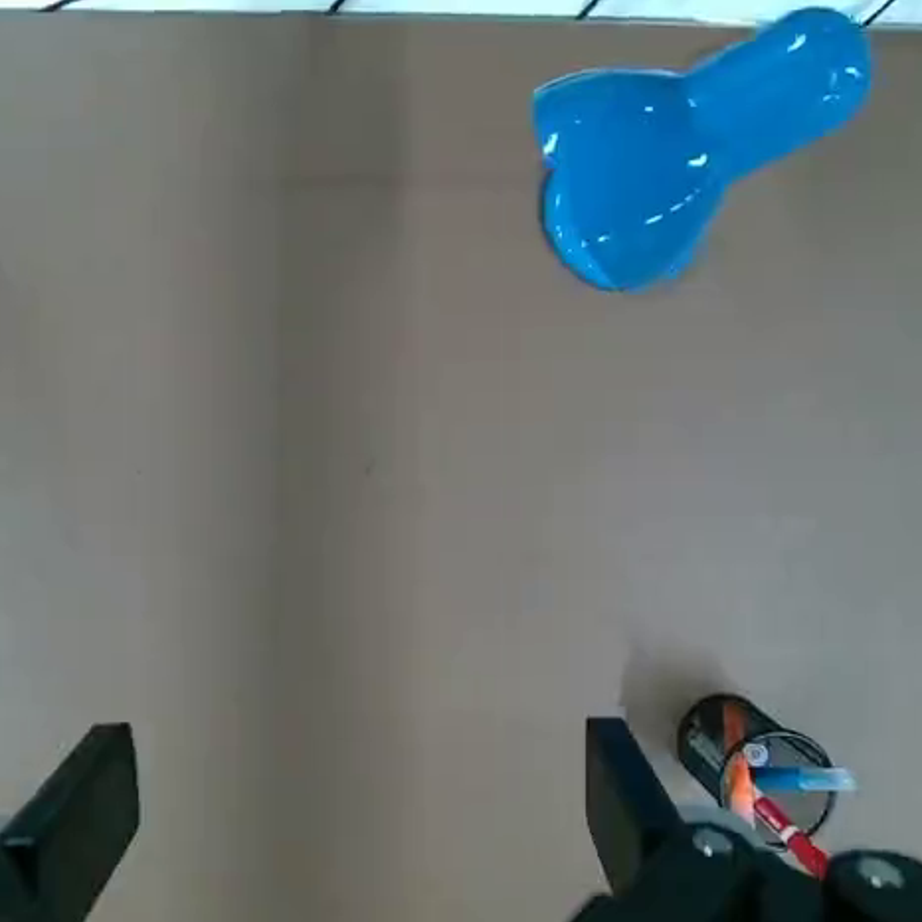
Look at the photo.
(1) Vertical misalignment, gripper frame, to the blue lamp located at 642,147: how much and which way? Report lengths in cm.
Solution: up: 16.9
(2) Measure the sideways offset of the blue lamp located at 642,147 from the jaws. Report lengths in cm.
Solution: right: 11.0
